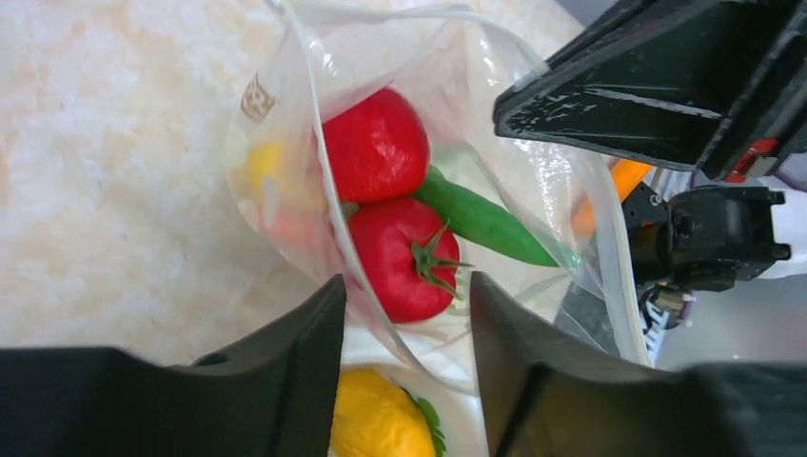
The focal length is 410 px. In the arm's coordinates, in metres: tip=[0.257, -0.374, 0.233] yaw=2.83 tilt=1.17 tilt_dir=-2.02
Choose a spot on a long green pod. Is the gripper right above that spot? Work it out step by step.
Long green pod: pixel (480, 221)
Spot straight below the gripper: (328, 317)
Error right in the image ≈ 0.074 m
Error up in the image ≈ 0.053 m
Image right, in the arm's axes = (cos(yaw), sin(yaw)) = (cos(2.83), sin(2.83)) = (-0.952, 0.307)
Image up, in the arm's axes = (-sin(yaw), cos(yaw)) = (-0.307, -0.952)
Move = error right × image right + error up × image up = 0.074 × (-0.952, 0.307) + 0.053 × (-0.307, -0.952) = (-0.087, -0.028) m
Target = tip + move = (0.257, -0.374) + (-0.087, -0.028) = (0.170, -0.402) m
Length of the move = √((-0.087)² + (-0.028)²) = 0.091 m
Lined up (within 0.02 m)? 0.091 ≥ 0.02, so no
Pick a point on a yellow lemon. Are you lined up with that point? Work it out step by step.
Yellow lemon: pixel (379, 428)
Spot straight below the gripper: (328, 317)
Error right in the image ≈ 0.022 m
Error up in the image ≈ -0.071 m
Image right, in the arm's axes = (cos(yaw), sin(yaw)) = (cos(2.83), sin(2.83)) = (-0.952, 0.307)
Image up, in the arm's axes = (-sin(yaw), cos(yaw)) = (-0.307, -0.952)
Move = error right × image right + error up × image up = 0.022 × (-0.952, 0.307) + (-0.071) × (-0.307, -0.952) = (0.001, 0.074) m
Target = tip + move = (0.257, -0.374) + (0.001, 0.074) = (0.258, -0.300) m
Length of the move = √(0.001² + 0.074²) = 0.074 m
Lined up (within 0.02 m)? 0.074 ≥ 0.02, so no
